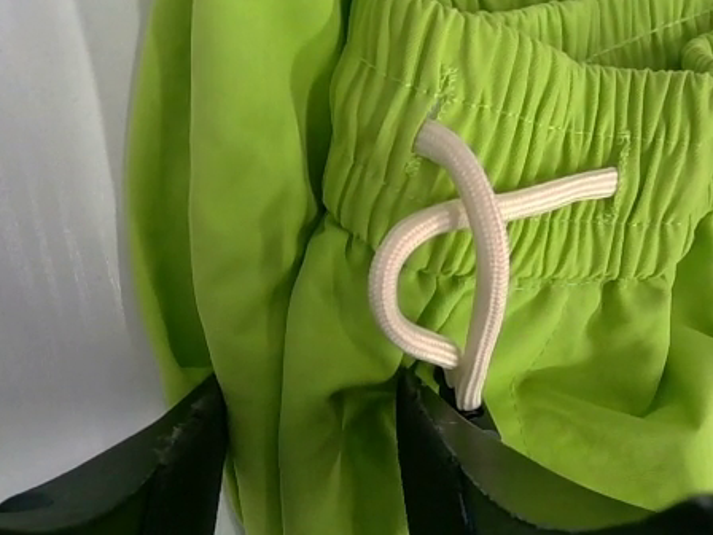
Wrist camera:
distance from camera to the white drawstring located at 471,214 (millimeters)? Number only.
112
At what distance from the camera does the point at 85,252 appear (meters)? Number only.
0.123
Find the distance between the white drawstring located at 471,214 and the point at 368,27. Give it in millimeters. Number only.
40
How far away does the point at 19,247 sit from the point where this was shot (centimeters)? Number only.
11.7
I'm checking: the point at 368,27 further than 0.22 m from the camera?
No.
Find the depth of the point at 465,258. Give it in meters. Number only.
0.121
